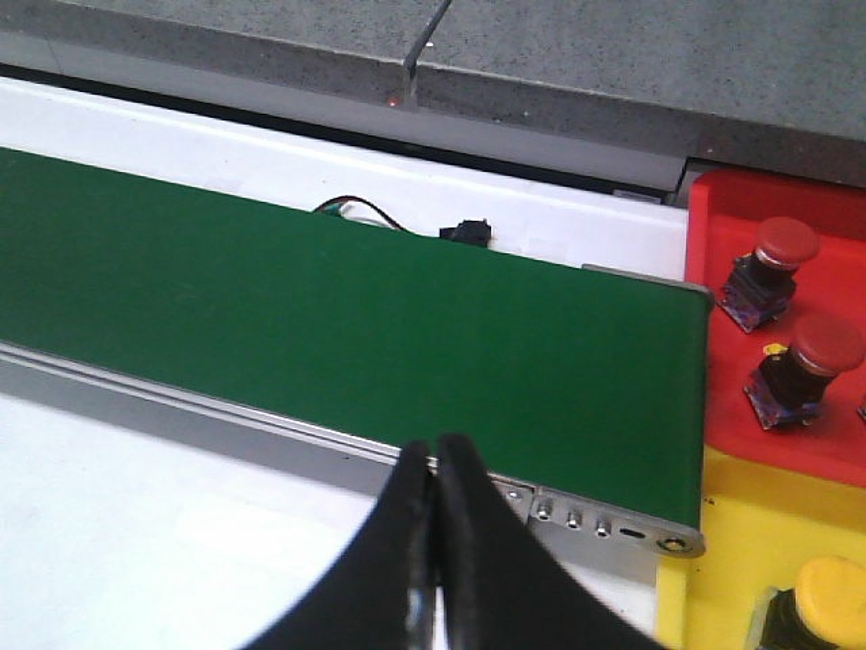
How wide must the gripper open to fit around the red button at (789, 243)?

1.4 in

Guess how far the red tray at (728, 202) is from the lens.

20.8 in

